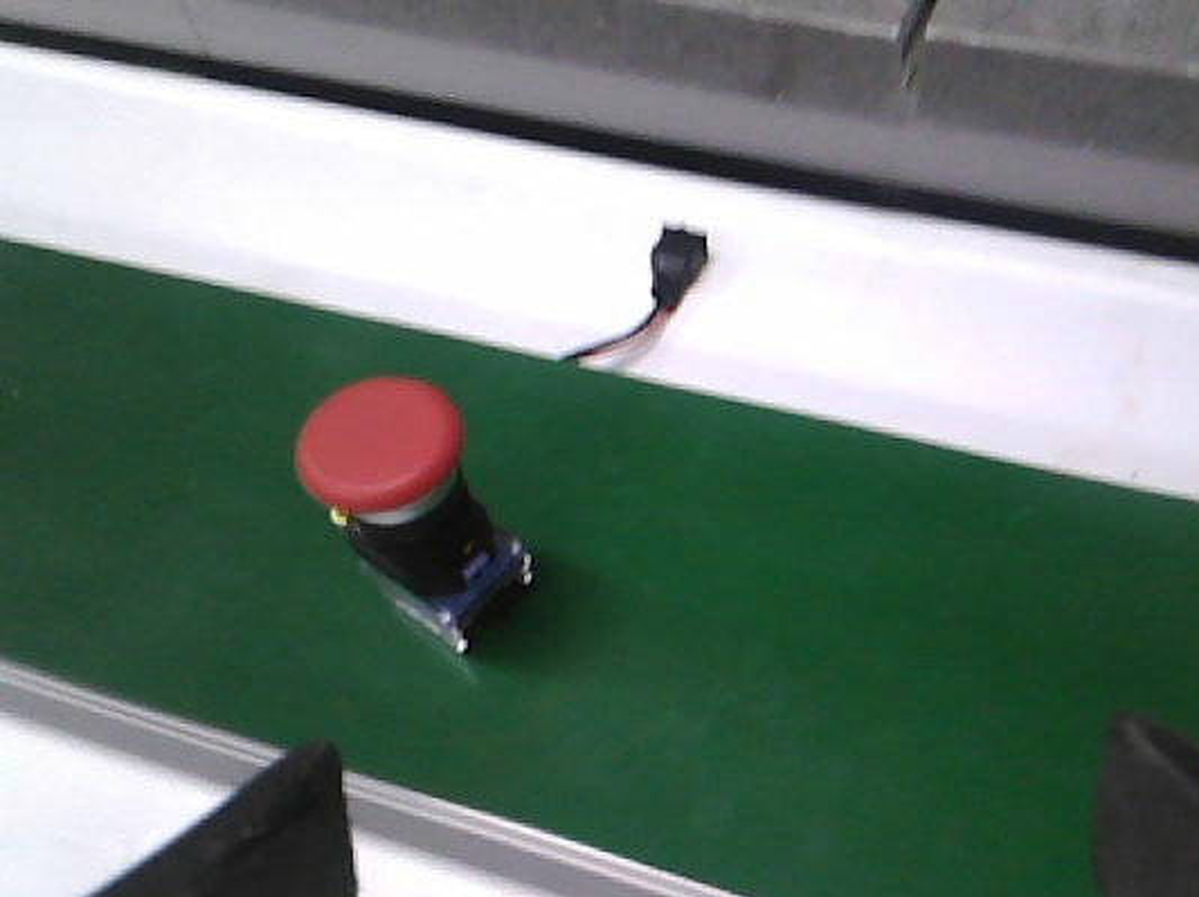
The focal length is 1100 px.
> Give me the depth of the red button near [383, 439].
24.5 cm from the camera.
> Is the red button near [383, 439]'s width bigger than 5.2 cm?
No
